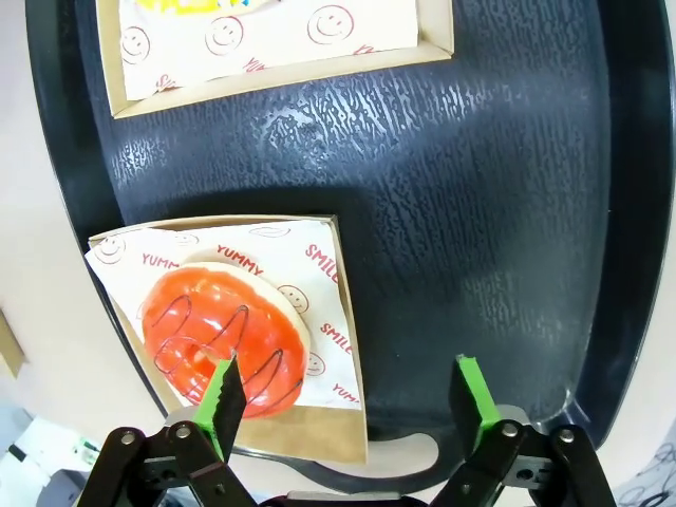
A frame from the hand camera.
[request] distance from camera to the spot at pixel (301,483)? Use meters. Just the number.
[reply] 0.276
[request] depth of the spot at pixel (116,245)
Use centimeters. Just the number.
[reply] 14.9
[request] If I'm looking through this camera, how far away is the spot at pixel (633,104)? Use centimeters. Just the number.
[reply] 10.8
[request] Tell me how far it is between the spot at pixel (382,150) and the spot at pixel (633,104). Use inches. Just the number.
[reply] 4.1
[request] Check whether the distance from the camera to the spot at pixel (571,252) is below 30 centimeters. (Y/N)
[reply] Y
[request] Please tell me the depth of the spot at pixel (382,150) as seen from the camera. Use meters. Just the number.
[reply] 0.149
